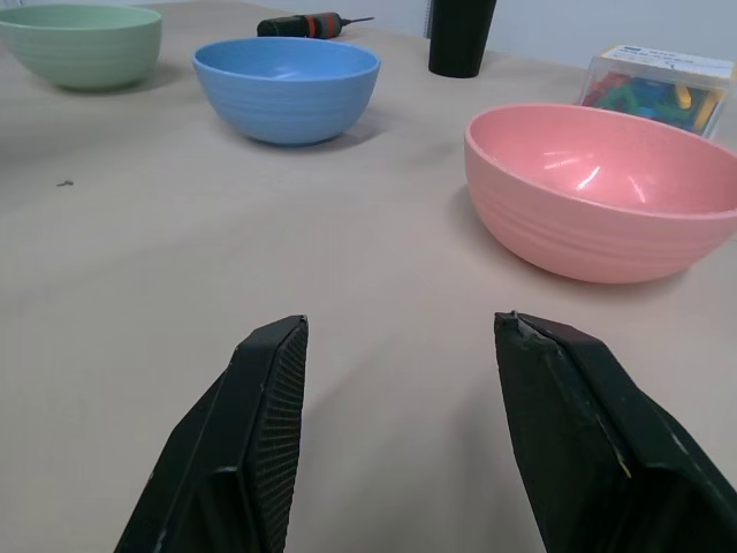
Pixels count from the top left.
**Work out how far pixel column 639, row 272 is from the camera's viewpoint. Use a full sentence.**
The distance from the camera to pixel column 639, row 272 is 7.5 in.

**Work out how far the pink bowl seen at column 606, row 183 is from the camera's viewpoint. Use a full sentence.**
The distance from the camera to the pink bowl seen at column 606, row 183 is 10.5 in.

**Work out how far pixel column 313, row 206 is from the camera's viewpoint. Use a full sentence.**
The distance from the camera to pixel column 313, row 206 is 10.3 in.

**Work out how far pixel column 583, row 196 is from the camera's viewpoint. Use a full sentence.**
The distance from the camera to pixel column 583, row 196 is 10.5 in.

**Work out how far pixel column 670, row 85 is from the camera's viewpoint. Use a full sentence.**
The distance from the camera to pixel column 670, row 85 is 15.3 in.

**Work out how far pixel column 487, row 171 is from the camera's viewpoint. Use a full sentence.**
The distance from the camera to pixel column 487, row 171 is 7.8 in.

